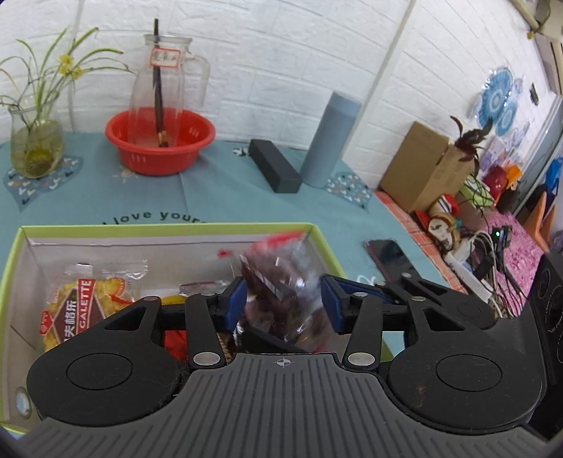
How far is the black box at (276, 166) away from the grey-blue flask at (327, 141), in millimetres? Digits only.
103
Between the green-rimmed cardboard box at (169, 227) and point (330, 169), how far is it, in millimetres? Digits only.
365
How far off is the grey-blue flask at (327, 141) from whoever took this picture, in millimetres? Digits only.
456
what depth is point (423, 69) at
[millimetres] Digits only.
575
